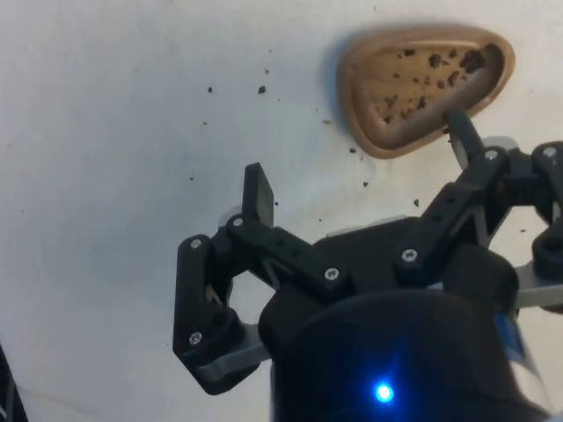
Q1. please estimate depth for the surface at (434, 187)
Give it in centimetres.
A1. Approximately 36.0 centimetres.

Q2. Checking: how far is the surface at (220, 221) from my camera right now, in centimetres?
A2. Somewhere near 36.2 centimetres.

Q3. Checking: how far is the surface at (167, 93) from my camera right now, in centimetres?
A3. Looks like 33.0 centimetres.

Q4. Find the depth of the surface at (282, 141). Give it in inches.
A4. Roughly 13.6 inches from the viewpoint.

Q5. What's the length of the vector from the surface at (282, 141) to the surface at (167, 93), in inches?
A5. Just about 3.0 inches.

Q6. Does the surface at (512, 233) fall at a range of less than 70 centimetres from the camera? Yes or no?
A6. yes

